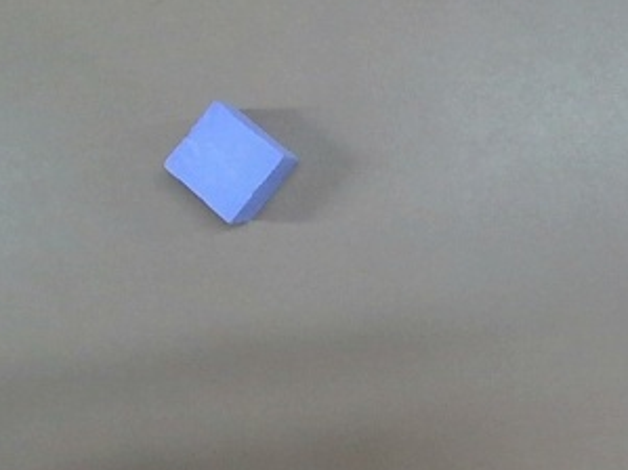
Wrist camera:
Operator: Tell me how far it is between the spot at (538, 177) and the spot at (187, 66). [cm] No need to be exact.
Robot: That's roughly 27 centimeters.
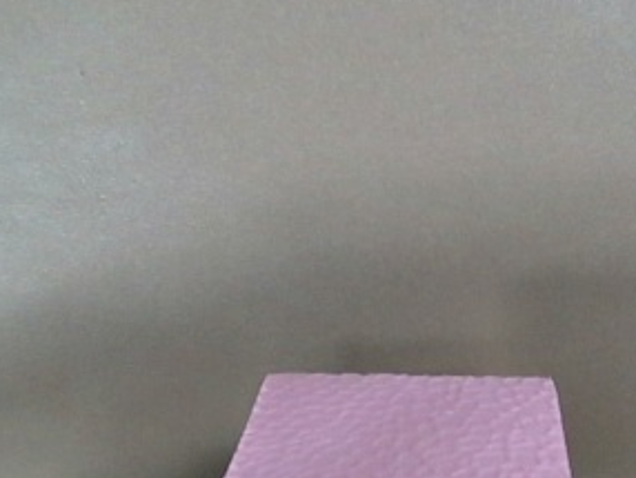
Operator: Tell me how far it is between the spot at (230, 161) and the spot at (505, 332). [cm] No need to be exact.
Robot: That's roughly 9 centimeters.
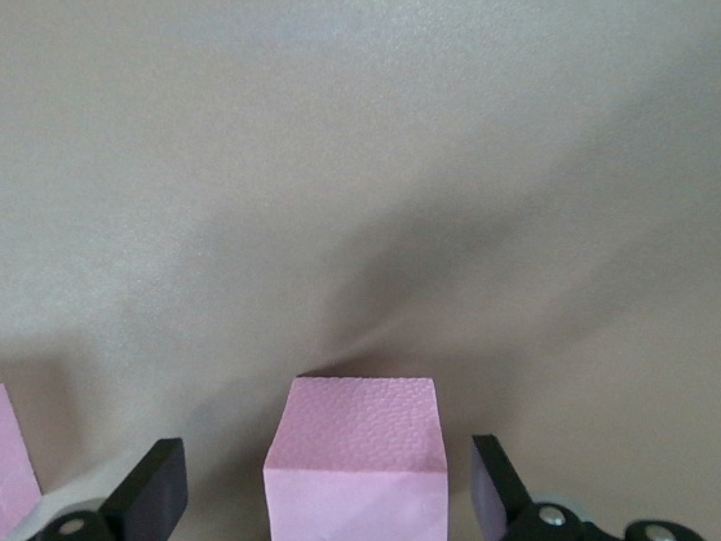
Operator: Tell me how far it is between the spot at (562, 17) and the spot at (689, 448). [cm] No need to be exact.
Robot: That's roughly 18 centimeters.
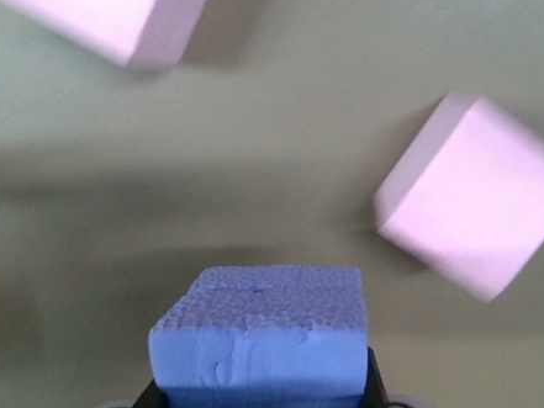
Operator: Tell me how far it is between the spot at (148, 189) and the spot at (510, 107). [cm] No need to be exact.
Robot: That's roughly 20 centimeters.
